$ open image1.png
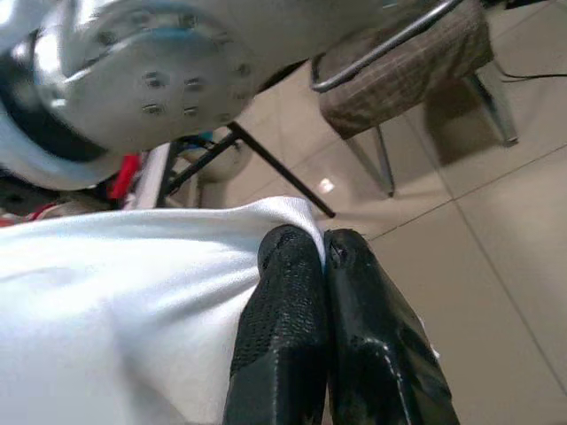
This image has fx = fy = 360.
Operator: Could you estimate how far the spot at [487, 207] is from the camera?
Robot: Approximately 93.1 centimeters
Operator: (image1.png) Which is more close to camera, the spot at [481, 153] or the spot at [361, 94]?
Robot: The spot at [361, 94]
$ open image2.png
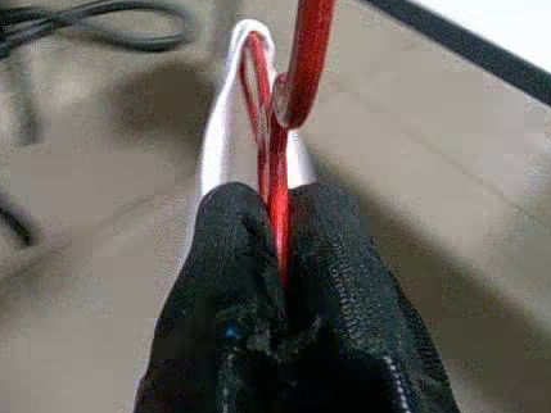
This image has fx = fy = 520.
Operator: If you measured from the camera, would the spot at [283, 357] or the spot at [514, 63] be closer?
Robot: The spot at [283, 357]
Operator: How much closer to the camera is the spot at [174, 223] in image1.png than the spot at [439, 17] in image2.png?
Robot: 19.6 centimeters
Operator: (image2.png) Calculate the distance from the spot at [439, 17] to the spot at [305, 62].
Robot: Approximately 26.3 centimeters
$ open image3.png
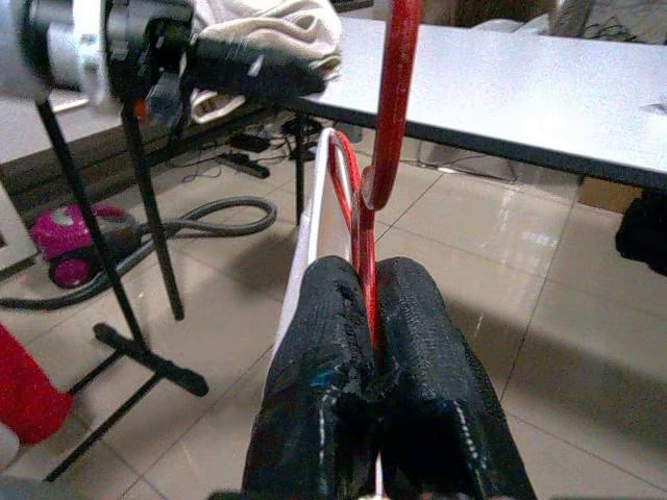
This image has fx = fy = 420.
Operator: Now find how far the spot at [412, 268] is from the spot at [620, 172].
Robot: Approximately 39.0 centimeters
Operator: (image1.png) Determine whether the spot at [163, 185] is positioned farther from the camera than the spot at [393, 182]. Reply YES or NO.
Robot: NO
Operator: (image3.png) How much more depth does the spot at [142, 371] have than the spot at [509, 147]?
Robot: Approximately 60.9 centimeters
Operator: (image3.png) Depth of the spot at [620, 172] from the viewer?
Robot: Approximately 37.9 centimeters
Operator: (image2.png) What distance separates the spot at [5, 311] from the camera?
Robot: Approximately 85.6 centimeters
